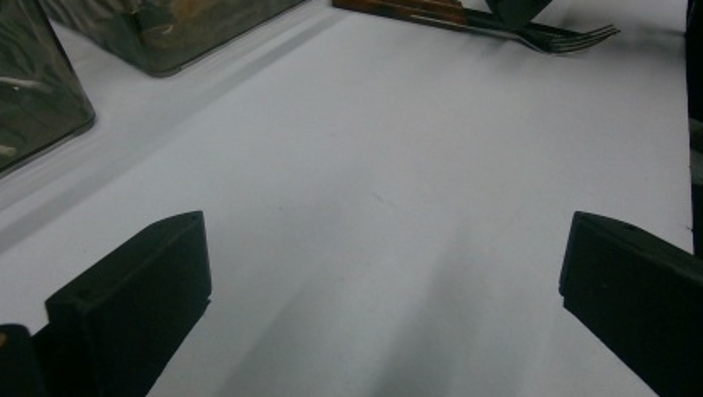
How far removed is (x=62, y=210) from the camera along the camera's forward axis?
0.139 metres

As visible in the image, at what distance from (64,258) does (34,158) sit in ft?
0.178

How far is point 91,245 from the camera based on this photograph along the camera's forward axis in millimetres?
132

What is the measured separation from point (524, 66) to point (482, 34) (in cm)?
4.2

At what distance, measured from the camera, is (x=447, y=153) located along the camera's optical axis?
0.186m

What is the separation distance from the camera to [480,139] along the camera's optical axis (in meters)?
0.196

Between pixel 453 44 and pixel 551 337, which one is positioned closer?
pixel 551 337

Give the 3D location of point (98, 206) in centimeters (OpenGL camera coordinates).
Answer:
(-10.0, -0.3, -14.2)

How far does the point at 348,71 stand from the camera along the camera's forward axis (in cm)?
21.7

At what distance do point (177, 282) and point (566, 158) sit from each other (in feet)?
0.652

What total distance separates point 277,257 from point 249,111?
85 mm

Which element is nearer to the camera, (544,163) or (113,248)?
(113,248)

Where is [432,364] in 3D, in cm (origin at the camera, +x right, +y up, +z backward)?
(2.7, -5.6, -12.3)

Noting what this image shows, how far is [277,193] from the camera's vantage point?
157 mm

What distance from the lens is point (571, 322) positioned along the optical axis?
13.8 centimetres

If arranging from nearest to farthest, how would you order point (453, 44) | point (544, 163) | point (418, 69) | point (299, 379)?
point (299, 379) → point (544, 163) → point (418, 69) → point (453, 44)

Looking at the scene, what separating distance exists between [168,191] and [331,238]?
0.231 feet

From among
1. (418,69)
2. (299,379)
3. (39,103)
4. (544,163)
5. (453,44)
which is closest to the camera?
(299,379)

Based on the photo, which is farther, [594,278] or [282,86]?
[282,86]

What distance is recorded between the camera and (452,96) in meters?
0.216

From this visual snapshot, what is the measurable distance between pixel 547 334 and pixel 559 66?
200 mm

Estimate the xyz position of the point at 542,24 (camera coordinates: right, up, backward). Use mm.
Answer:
(147, 134, -278)

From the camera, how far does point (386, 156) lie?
0.179 metres
